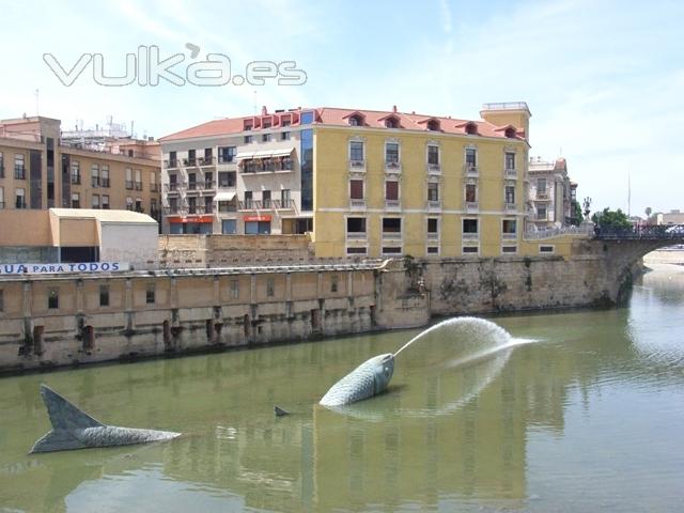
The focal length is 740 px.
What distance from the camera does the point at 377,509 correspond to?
22.8 m

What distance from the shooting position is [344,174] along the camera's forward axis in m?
66.8

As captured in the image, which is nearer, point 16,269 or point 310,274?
point 16,269

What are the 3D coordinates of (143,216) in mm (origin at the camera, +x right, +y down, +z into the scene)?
(-15074, -3047, 56188)

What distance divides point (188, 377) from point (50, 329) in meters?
8.92

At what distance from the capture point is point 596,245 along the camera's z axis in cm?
7606

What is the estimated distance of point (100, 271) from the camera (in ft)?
154

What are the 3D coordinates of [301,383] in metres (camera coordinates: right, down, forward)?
(-2.23, 7.05, 41.16)

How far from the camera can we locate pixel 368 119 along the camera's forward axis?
227 ft

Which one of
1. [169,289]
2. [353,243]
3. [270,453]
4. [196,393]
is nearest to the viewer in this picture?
[270,453]

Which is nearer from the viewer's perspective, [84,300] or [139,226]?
[84,300]

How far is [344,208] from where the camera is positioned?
66.8m

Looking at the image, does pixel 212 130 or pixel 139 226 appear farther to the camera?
pixel 212 130

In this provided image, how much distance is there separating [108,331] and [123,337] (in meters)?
1.07

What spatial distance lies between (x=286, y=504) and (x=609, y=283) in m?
60.7

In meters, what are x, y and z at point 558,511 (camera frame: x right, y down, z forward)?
(6.54, 7.70, 22.33)

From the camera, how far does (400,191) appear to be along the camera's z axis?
6862 centimetres

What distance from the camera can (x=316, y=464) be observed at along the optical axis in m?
27.3

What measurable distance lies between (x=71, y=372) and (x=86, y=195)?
3503 cm

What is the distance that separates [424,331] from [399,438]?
2456 centimetres

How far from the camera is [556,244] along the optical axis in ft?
247

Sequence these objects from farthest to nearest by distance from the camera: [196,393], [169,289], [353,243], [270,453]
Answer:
[353,243], [169,289], [196,393], [270,453]

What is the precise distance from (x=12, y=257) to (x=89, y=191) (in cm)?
2187
